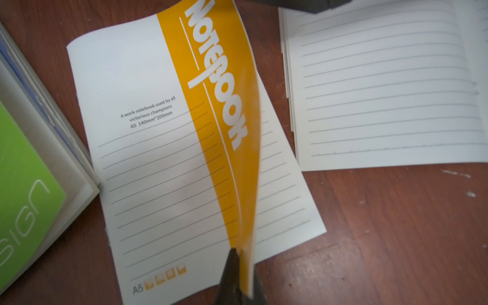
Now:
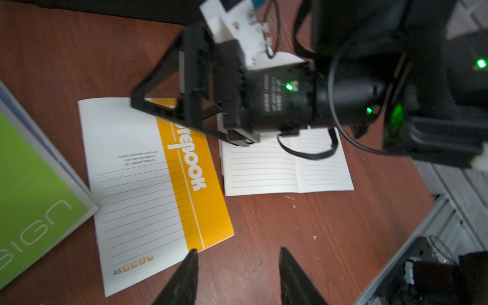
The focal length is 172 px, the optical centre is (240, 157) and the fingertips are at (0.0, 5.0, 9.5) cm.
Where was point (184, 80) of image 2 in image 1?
out of view
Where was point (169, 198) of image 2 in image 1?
[200, 172]
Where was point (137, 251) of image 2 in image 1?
[162, 258]
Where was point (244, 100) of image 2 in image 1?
out of view
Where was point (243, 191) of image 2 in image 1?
[337, 161]
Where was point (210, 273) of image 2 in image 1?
out of view
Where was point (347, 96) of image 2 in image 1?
out of view
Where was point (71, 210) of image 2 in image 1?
[48, 193]
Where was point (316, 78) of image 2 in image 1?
out of view
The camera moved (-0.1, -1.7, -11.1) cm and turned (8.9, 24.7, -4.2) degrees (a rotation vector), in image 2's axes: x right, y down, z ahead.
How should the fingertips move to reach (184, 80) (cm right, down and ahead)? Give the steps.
Match in image 1: out of view, so can't triangulate
Depth by eye ≈ 12.8 cm
Right of the camera ≈ -4.2 cm
Down from the camera ≈ -5.4 cm
Offset = (right, down, depth) - fingertips = (-4.2, -5.4, 12.8) - (0.0, 5.0, 9.5) = (-4.2, -10.4, 3.3) cm
Would the fingertips close on that exact spot? no
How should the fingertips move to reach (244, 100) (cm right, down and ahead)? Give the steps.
Match in image 1: out of view, so can't triangulate
Depth by eye ≈ 14.5 cm
Right of the camera ≈ 0.4 cm
Down from the camera ≈ -4.5 cm
Offset = (right, down, depth) - fingertips = (0.4, -4.5, 14.5) - (0.0, 5.0, 9.5) = (0.4, -9.5, 5.0) cm
Would the fingertips close on that exact spot? no
